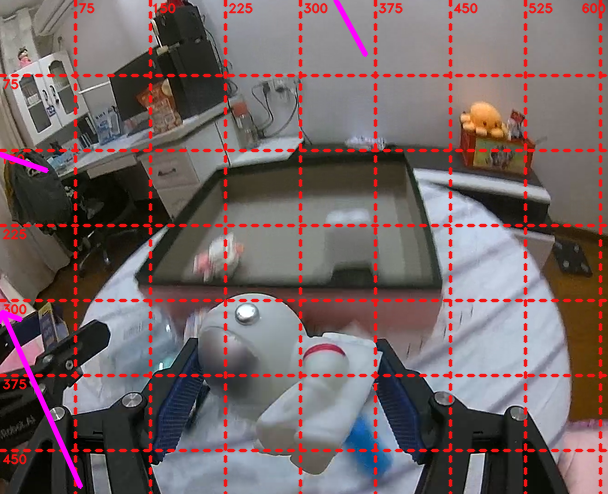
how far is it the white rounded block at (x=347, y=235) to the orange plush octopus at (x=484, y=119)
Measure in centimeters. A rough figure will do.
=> 107 centimetres.
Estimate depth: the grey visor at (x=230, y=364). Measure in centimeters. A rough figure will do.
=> 8 centimetres.
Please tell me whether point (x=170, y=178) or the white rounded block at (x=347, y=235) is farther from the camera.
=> Point (x=170, y=178).
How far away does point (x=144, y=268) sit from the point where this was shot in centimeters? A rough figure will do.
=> 26 centimetres.
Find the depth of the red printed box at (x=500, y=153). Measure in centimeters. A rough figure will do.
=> 92 centimetres.
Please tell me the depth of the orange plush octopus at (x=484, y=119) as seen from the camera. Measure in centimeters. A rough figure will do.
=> 88 centimetres.
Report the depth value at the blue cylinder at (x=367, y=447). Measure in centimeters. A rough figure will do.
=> 14 centimetres.
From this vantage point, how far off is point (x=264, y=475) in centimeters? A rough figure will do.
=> 14 centimetres.
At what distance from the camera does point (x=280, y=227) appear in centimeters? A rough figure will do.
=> 35 centimetres.
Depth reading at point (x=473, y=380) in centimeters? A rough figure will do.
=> 17 centimetres.
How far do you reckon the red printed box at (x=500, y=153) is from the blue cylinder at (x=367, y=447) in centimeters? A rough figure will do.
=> 122 centimetres.
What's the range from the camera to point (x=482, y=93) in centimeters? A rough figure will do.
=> 96 centimetres.
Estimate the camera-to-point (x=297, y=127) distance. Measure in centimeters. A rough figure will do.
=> 140 centimetres.
